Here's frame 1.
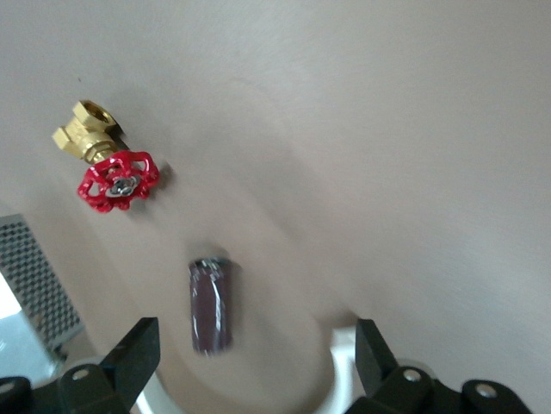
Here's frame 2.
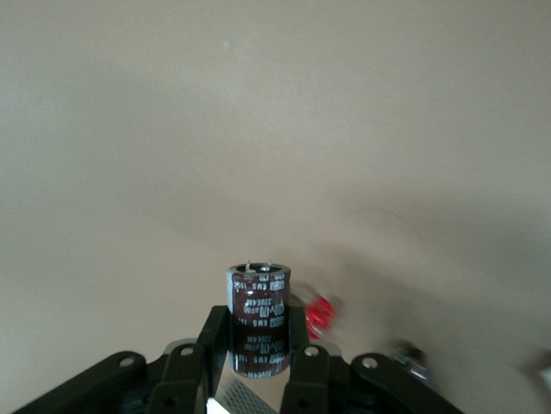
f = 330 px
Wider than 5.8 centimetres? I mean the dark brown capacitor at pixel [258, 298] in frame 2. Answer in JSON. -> {"answer": false}
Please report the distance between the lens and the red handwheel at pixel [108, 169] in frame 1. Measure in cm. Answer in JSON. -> {"answer_cm": 20.1}
